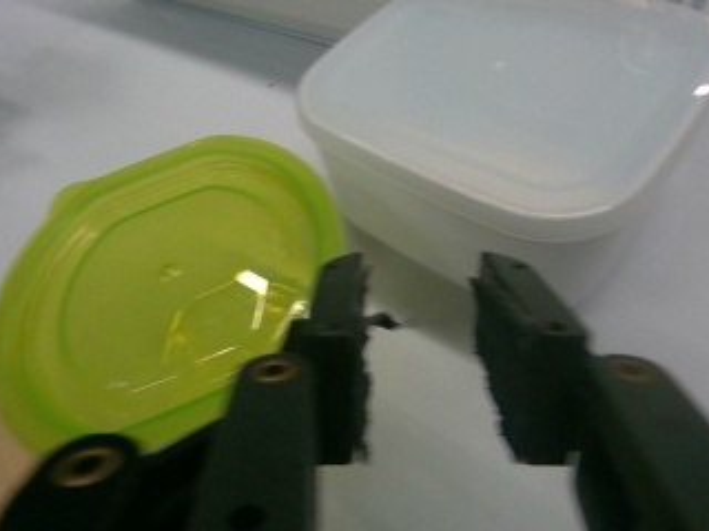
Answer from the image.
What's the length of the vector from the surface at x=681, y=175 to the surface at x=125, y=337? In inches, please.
approximately 8.7 inches
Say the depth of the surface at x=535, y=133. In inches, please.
approximately 5.7 inches
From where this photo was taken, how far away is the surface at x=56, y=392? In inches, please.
approximately 5.6 inches
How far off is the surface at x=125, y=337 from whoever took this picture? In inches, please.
approximately 5.9 inches
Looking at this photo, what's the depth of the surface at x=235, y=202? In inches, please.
approximately 6.4 inches
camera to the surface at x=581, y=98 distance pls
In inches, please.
approximately 5.8 inches
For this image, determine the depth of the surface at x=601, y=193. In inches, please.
approximately 5.0 inches
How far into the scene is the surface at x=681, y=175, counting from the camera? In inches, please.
approximately 7.7 inches
